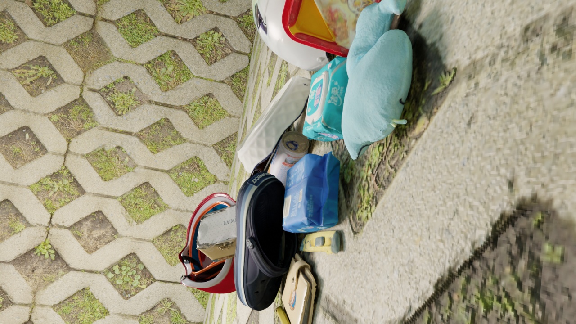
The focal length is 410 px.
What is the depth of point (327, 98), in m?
0.52
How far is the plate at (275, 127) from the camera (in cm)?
75.1
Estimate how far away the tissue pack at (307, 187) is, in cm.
54.9
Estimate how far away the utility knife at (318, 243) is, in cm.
55.4
